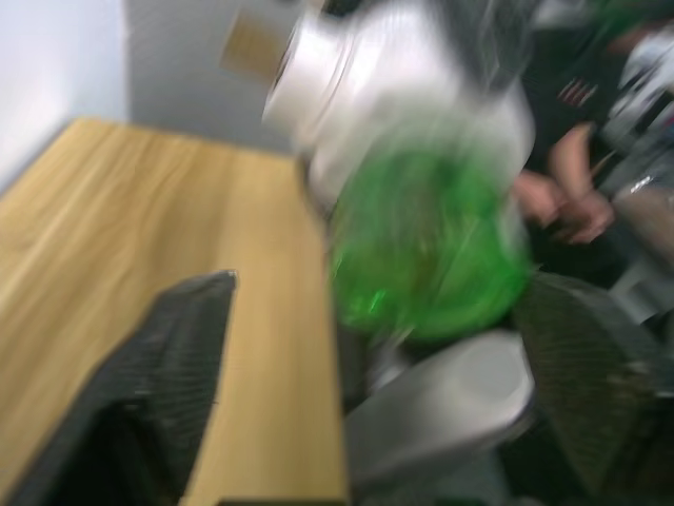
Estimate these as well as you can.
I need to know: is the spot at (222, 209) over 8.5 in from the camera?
Yes.
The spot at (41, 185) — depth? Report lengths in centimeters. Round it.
Around 38 cm.
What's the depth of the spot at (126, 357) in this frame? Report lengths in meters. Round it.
Around 0.06 m.
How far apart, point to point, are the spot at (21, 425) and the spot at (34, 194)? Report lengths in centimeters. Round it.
Around 22 cm.
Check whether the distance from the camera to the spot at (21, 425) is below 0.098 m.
No.
